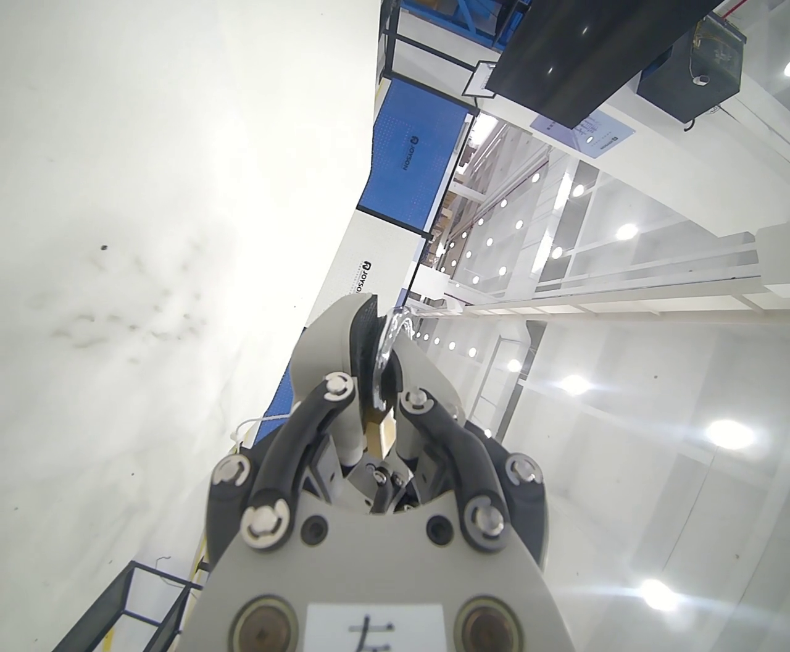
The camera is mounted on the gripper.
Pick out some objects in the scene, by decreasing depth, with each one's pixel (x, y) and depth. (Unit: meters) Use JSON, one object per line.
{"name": "white partition panel", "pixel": [375, 255], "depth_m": 3.257}
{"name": "blue partition panel", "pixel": [416, 131], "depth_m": 3.190}

